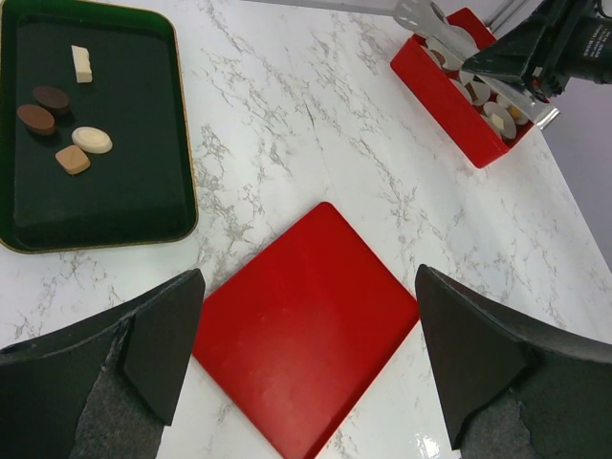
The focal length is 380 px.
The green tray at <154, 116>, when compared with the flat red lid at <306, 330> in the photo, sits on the left.
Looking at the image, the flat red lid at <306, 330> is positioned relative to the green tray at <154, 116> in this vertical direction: down.
